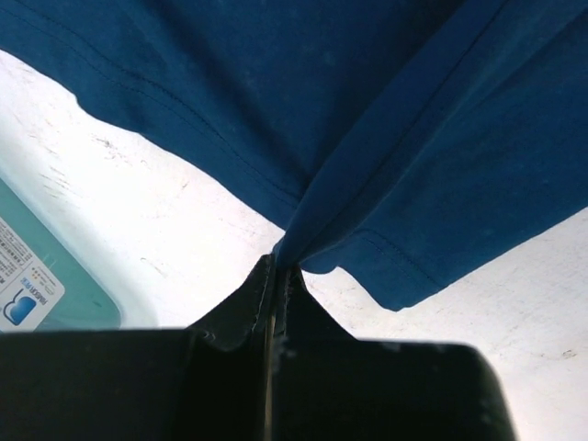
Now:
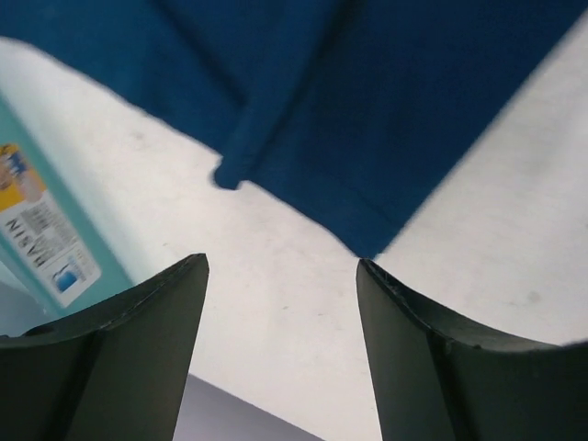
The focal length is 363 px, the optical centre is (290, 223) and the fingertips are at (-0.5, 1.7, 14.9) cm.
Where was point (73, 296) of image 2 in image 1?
[34, 324]
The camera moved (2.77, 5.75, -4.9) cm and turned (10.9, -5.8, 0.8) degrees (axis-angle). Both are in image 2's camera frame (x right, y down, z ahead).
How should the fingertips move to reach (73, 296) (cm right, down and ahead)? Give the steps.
Same point in image 1: (34, 324)
Lens distortion: small
Without the rotation = (34, 324) rotated by (-10.9, 5.8, -0.8) degrees = (71, 397)
Shift in y = 397 - 296 = 101 px
Pixels from centre = 397 - 223 = 174 px
Depth = (focal length * move down - pixels from centre * move ahead) / shift = (363 * 5.75 - 174 * (-4.9)) / 101 = (2087.25 - (-852.6)) / 101 = 2939.85 / 101 = 29.1 cm
Right of the camera ≈ -17.6 cm
Down from the camera ≈ 5.9 cm
Offset = (right, down, depth) - fingertips = (-17.6, 5.9, 29.1) - (-0.5, 1.7, 14.9) = (-17.1, 4.2, 14.2) cm
Would the fingertips close on that exact spot? no
